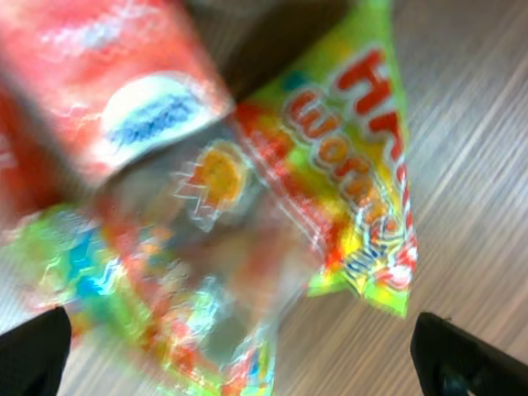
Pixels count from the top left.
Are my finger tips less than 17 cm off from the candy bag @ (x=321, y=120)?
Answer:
yep
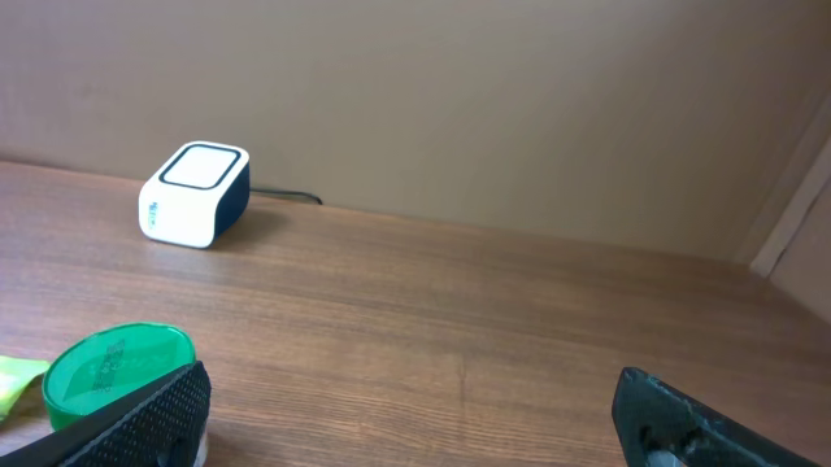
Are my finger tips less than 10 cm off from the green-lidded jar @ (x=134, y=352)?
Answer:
nope
